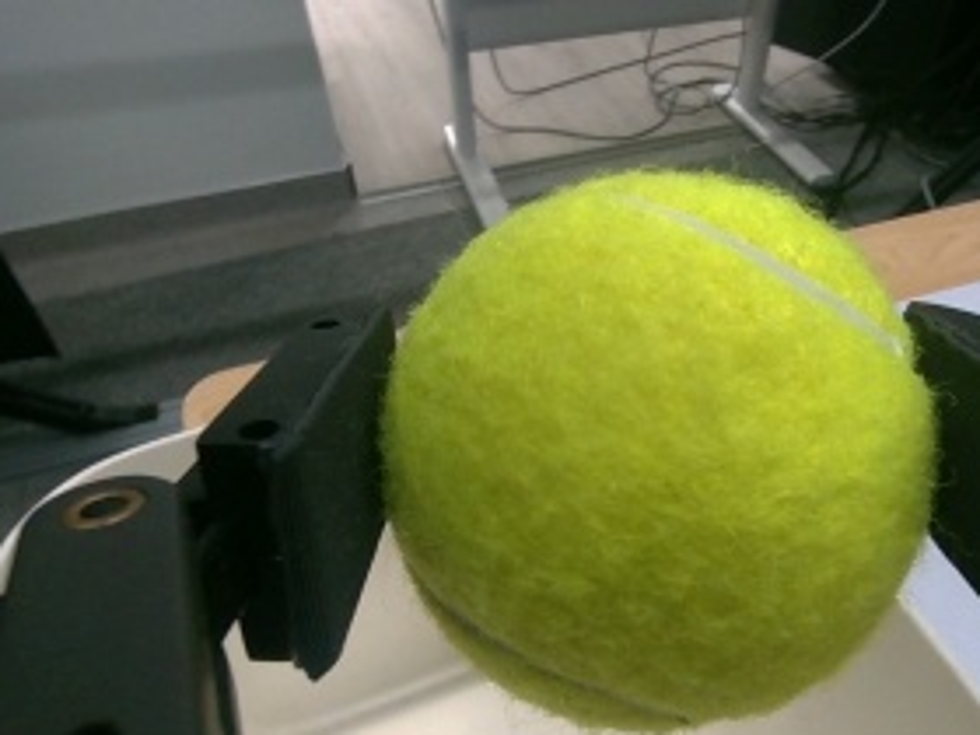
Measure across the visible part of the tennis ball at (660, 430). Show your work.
True size ≈ 5.5 cm
Edges: (431, 295), (904, 575)
Size in the image = √((904 - 431)² + (575 - 295)²) = 550 px
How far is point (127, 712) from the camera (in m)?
0.05
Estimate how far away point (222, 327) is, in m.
1.42
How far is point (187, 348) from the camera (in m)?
1.38
